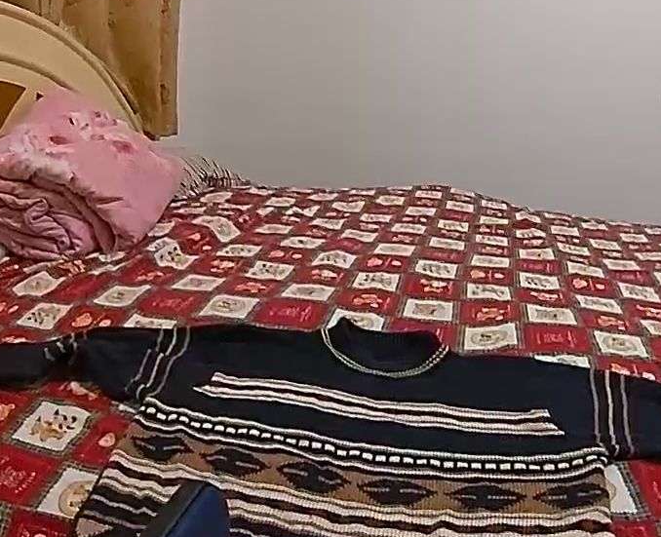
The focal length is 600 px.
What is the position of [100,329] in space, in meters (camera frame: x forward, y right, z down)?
(0.770, -0.316, 0.076)

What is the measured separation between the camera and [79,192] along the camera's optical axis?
1.079m

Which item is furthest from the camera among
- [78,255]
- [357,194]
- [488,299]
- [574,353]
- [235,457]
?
[357,194]

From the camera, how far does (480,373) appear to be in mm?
680

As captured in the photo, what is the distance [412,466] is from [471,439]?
2.97 inches

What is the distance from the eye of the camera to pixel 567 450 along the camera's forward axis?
20.70 inches

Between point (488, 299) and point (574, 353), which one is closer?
point (574, 353)

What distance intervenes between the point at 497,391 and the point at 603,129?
2008 mm

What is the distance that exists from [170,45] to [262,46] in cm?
45.5

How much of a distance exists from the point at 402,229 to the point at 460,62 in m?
1.241

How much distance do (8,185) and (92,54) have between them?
0.808m

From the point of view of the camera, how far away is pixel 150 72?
75.49 inches

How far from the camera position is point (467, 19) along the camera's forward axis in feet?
7.318

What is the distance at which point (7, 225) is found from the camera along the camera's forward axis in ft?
3.475

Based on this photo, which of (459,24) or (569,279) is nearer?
(569,279)

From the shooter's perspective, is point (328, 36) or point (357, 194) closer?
point (357, 194)

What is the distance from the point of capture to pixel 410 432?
22.82 inches

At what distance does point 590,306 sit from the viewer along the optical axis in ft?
3.014

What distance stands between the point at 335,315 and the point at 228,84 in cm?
175.7

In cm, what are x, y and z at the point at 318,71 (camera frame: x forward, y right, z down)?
(235.3, -7.5, -79.6)

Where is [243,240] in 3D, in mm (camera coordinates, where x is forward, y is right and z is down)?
(1227, -181, -59)

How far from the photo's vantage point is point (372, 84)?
92.57 inches

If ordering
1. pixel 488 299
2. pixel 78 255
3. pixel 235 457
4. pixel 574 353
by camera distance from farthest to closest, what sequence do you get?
pixel 78 255 > pixel 488 299 > pixel 574 353 > pixel 235 457
